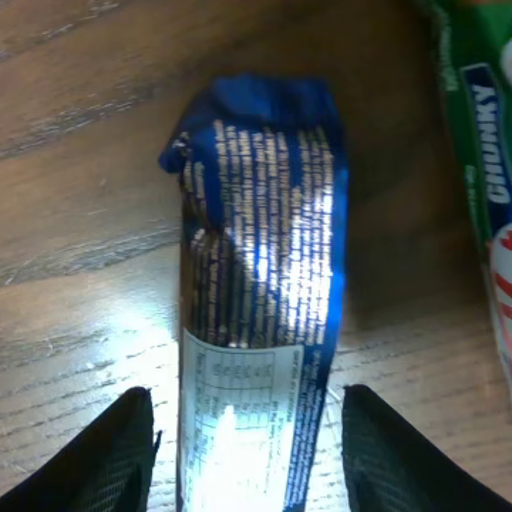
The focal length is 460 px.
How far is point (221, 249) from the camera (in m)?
0.072
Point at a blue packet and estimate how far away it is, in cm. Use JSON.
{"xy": [255, 151], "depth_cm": 7.1}
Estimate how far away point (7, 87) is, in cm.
9.7
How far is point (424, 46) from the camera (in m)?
0.089
